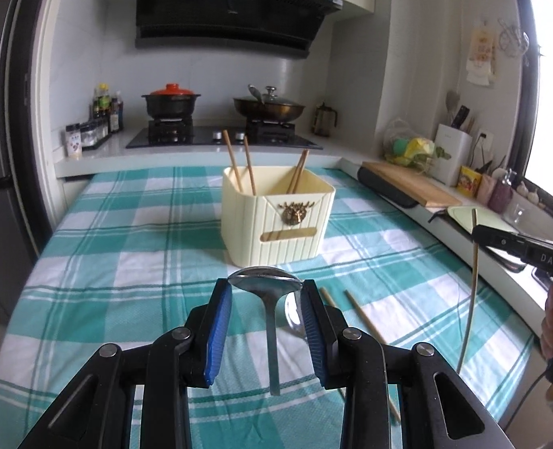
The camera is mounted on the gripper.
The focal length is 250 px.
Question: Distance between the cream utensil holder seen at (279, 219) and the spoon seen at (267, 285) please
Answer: Estimated: 23.2 cm.

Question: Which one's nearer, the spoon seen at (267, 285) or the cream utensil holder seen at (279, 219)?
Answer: That would be the spoon.

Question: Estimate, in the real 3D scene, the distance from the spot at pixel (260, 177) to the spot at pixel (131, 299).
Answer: The distance is about 29.8 cm.

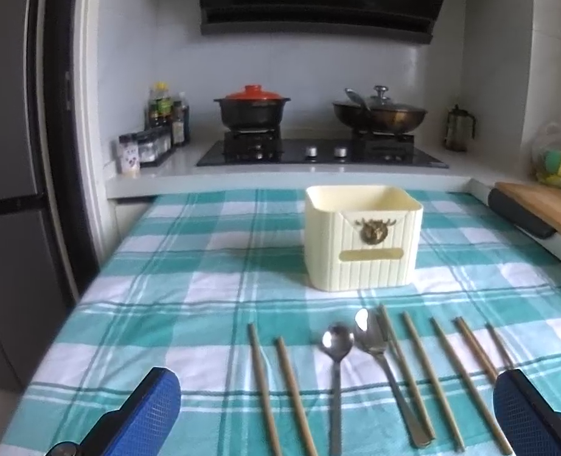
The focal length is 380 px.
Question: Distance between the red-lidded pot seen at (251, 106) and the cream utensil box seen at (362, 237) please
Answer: Estimated: 75.7 cm.

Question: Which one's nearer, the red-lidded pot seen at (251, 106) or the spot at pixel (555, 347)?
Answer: That would be the spot at pixel (555, 347).

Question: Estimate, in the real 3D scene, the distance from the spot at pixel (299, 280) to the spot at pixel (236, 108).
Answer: The distance is about 74.3 cm.

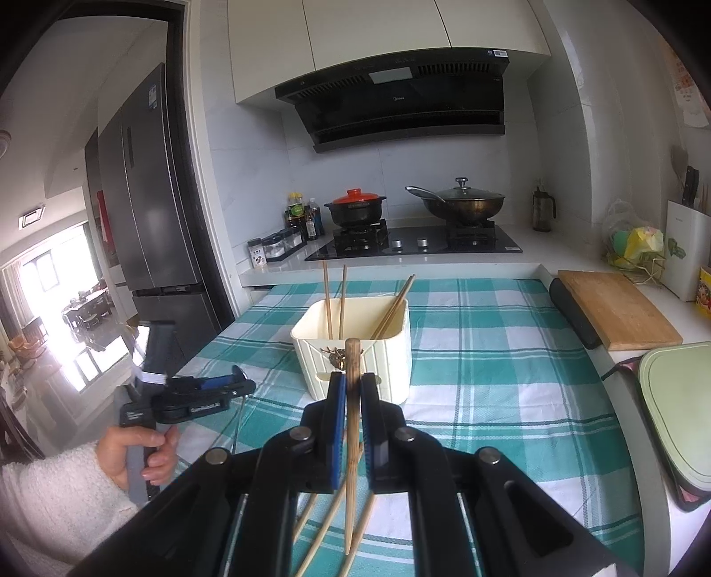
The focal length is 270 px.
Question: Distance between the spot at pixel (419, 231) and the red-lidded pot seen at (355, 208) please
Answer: Estimated: 31.5 cm.

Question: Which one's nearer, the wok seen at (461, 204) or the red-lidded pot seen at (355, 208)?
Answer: That would be the wok.

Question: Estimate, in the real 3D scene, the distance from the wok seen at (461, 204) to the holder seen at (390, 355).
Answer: The distance is about 67.6 cm.

